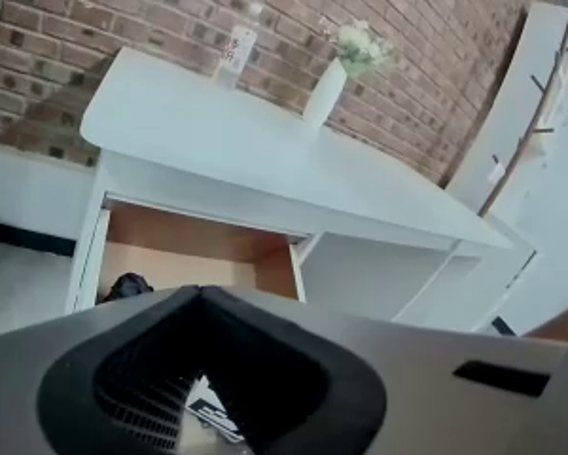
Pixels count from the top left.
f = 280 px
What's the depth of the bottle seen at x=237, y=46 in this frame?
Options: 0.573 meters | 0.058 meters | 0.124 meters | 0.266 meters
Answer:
0.573 meters
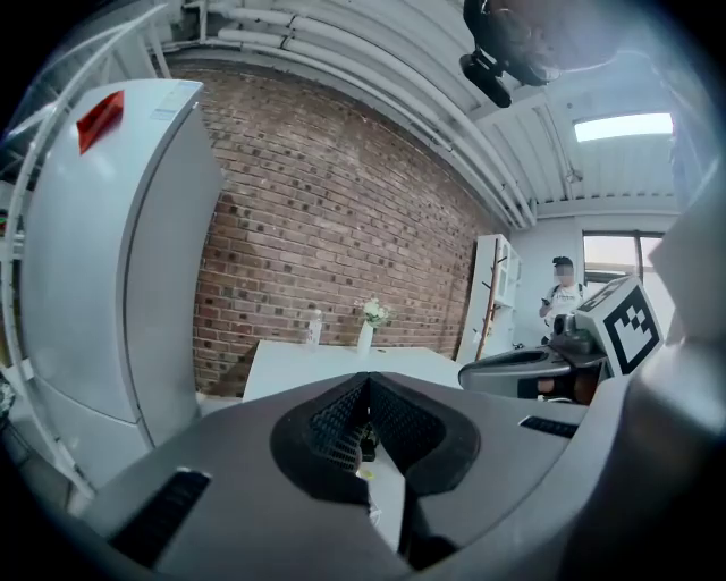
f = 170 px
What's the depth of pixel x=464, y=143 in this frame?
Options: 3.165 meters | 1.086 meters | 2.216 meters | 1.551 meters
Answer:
1.086 meters
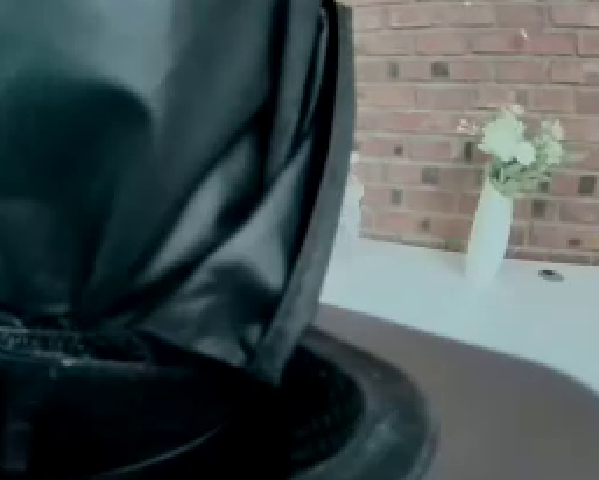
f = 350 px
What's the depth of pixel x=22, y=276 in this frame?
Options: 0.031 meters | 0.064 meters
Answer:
0.064 meters
